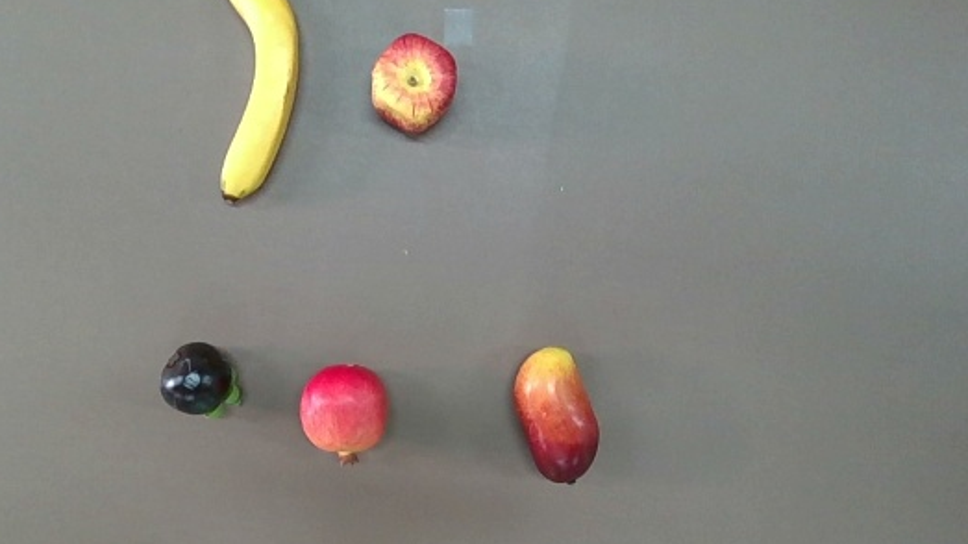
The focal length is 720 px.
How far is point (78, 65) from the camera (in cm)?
60.7
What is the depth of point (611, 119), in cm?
61.1
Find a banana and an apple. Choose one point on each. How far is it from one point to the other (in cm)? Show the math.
Banana: pixel (260, 2), depth ≈ 57.1 cm
Apple: pixel (415, 73), depth ≈ 55.4 cm
Gap across the image ≈ 14.0 cm
Depth gap = 57.1 - 55.4 = 1.7 cm
Straight-line distance = √(gap across the image² + depth gap²) = √(14.0² + 1.7²) = 14.1 cm
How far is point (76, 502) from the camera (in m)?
0.687
